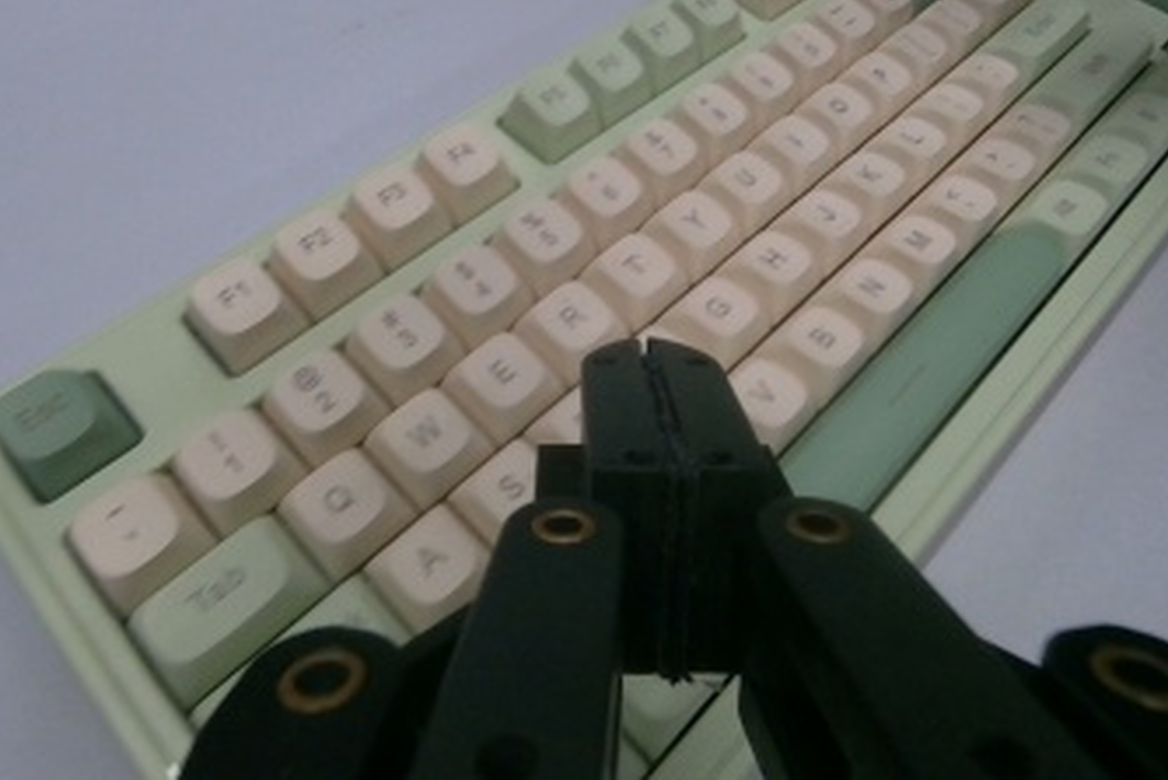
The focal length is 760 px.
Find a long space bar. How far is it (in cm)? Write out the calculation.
Location: (858, 445)
Edge pixels: (898, 337), (962, 397)
Span in the image = √((962 − 898)² + (397 − 337)²) = 88 px
Real span ≈ 1.7 cm
Depth = focal length × real span / span in the image = 760 × 1.7 / 88 = 14.7 cm
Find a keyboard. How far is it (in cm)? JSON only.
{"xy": [848, 176], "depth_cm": 17.8}
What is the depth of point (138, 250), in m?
0.202
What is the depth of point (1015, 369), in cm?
15.7
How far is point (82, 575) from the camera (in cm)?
12.6
